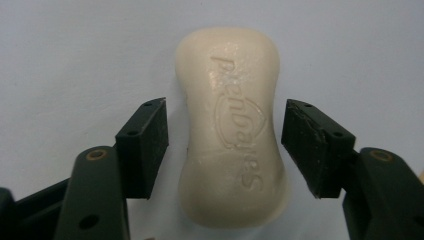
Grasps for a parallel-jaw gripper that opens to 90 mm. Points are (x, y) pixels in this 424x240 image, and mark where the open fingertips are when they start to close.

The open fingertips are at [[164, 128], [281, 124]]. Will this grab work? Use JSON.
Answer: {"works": true}

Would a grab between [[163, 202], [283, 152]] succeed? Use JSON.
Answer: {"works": true}

